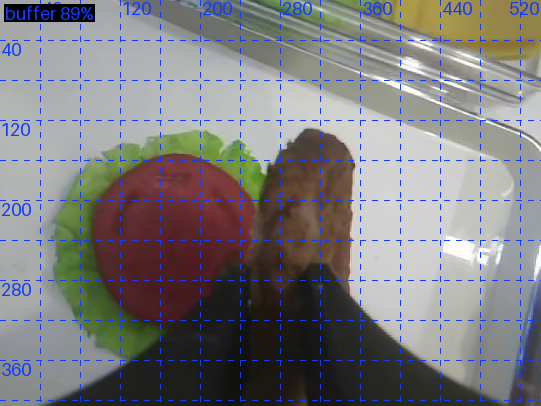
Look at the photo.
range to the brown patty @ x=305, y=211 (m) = 0.117
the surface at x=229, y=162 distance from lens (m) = 0.253
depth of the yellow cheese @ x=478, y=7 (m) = 0.265
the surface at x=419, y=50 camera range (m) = 0.252
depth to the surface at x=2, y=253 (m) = 0.254
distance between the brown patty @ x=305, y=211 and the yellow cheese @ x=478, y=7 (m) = 0.211
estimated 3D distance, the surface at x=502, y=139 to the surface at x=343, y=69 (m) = 0.104
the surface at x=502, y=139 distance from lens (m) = 0.289
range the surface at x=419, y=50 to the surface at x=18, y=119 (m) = 0.212
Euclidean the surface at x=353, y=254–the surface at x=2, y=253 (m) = 0.185
